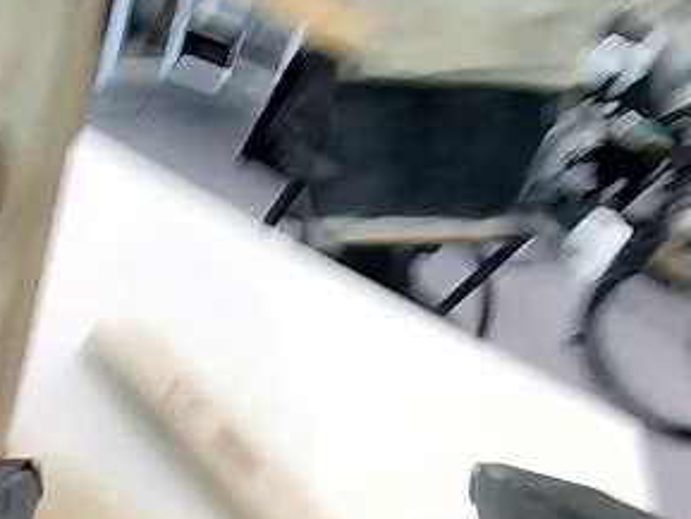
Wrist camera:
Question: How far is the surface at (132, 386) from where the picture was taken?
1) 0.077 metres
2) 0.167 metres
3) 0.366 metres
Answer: 3) 0.366 metres

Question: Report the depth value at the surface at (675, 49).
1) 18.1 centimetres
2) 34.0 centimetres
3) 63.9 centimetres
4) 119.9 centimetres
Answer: 2) 34.0 centimetres

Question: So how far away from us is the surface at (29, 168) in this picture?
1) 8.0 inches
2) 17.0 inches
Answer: 1) 8.0 inches

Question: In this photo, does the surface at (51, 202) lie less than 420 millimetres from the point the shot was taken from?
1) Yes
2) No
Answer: 1) Yes

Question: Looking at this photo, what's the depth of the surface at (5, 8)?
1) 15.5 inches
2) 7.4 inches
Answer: 2) 7.4 inches

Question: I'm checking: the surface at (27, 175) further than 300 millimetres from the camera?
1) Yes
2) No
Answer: 2) No

